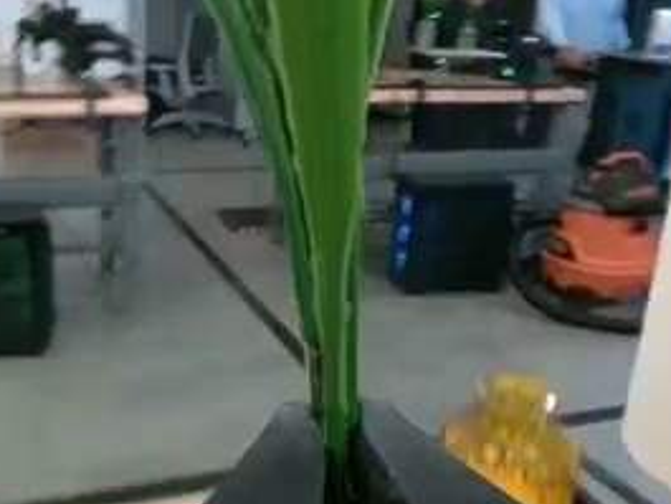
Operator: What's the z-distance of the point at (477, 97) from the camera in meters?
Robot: 3.62 meters
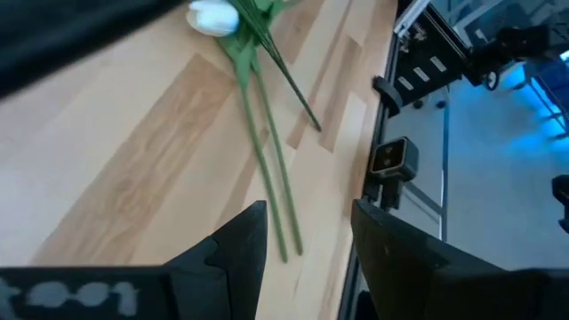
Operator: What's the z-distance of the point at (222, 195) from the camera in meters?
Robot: 0.24 meters
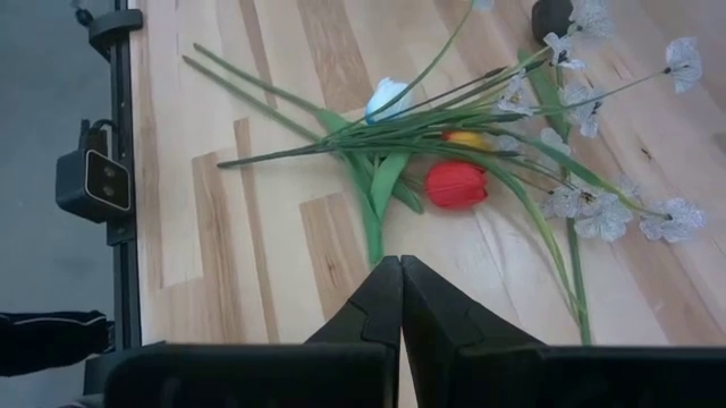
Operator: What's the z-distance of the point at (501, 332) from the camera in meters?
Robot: 0.06 meters
